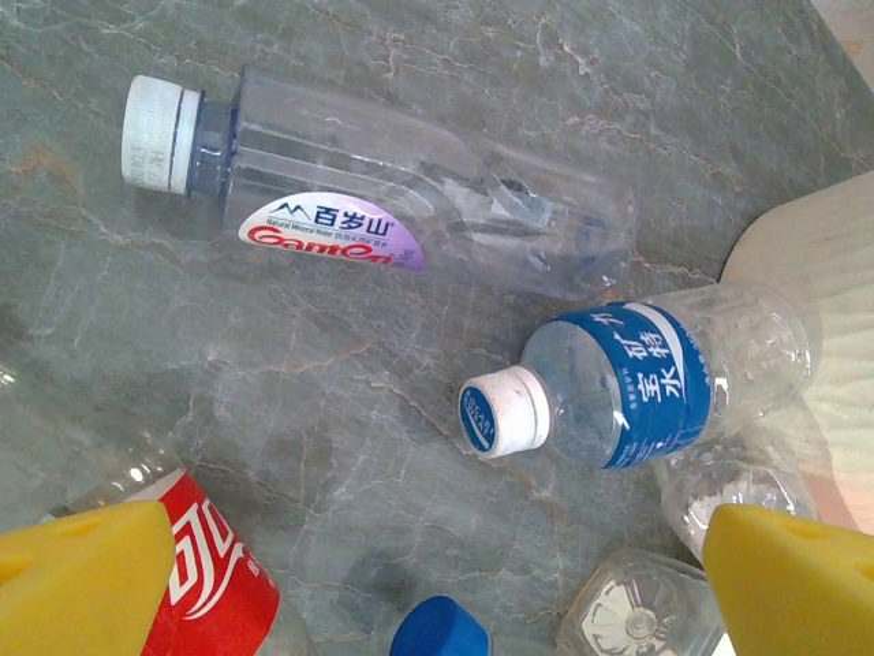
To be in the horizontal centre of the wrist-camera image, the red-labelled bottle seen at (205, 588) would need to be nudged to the right.
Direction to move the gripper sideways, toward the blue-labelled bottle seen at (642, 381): right.
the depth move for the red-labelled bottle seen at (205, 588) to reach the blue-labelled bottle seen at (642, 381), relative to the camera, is farther
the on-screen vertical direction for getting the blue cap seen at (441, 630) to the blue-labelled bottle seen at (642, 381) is up
